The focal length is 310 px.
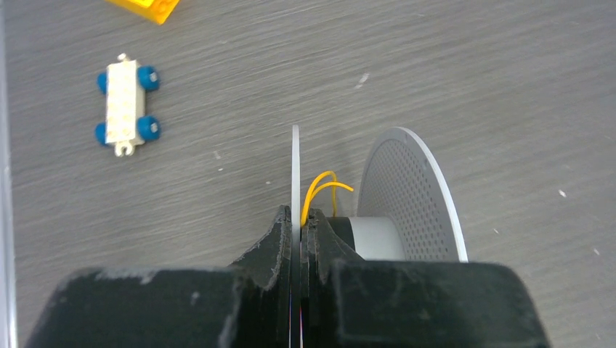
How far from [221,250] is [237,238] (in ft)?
0.066

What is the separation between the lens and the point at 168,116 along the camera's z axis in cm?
36.7

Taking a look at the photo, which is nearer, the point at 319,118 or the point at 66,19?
the point at 319,118

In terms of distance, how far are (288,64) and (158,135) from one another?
17.2cm

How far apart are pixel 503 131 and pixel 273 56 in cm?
27.3

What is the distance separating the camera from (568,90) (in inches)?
13.53

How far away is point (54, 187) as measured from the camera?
0.356 m

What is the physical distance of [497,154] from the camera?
333 millimetres

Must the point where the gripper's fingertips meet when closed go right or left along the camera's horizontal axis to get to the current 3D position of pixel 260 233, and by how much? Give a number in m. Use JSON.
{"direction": "left", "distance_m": 0.047}

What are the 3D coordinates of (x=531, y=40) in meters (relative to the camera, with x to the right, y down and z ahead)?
(0.259, -0.156, 0.360)

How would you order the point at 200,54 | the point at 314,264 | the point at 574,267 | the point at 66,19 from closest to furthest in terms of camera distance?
the point at 314,264 < the point at 574,267 < the point at 200,54 < the point at 66,19

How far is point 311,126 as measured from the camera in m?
0.353

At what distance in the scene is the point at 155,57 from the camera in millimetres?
386

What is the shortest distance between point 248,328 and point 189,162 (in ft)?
1.128

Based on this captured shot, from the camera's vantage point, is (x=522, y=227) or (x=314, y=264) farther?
(x=522, y=227)

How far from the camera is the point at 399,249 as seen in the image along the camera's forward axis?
17.2 cm

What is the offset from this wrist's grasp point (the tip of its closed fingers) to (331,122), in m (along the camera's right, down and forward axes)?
(0.030, -0.077, 0.203)

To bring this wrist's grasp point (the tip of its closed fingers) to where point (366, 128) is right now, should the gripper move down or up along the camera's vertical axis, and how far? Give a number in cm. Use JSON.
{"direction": "up", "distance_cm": 7.0}

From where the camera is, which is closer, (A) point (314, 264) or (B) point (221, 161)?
(A) point (314, 264)

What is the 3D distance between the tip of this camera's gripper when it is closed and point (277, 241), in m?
0.053

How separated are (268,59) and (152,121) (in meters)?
0.152

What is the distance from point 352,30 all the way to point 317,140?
146mm

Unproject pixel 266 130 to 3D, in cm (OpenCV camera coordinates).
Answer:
(-4.7, -5.0, 35.5)

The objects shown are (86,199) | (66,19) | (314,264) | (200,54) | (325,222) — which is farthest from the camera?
(66,19)

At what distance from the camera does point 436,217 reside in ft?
0.446

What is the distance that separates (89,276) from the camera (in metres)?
0.032

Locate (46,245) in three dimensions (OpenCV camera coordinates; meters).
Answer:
(-0.287, 0.078, 0.341)
